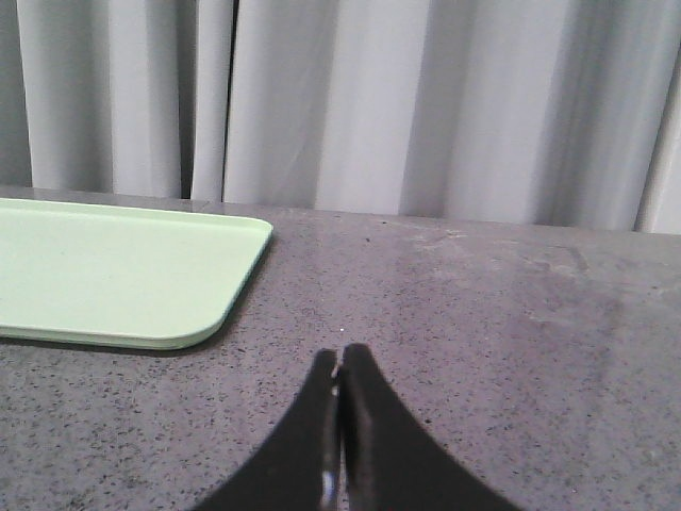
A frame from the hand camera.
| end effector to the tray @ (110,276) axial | 289 mm |
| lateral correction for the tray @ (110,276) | Left |
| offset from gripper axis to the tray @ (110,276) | 188 mm to the left, 103 mm down |
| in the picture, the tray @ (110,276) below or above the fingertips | Above |
